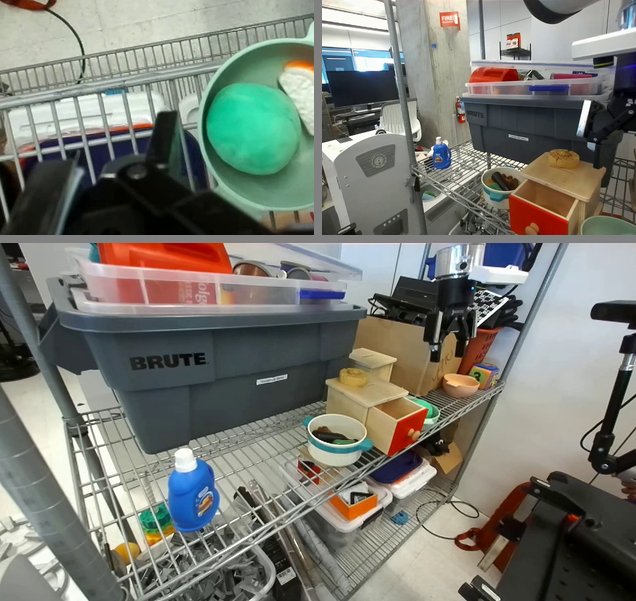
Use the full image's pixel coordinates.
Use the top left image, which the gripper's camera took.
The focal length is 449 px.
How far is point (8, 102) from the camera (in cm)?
36.5
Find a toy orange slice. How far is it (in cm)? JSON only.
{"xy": [311, 97], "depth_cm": 31.5}
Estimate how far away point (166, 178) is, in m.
0.11
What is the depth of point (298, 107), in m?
0.32
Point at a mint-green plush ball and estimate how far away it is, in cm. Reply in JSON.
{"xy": [254, 128], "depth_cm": 28.7}
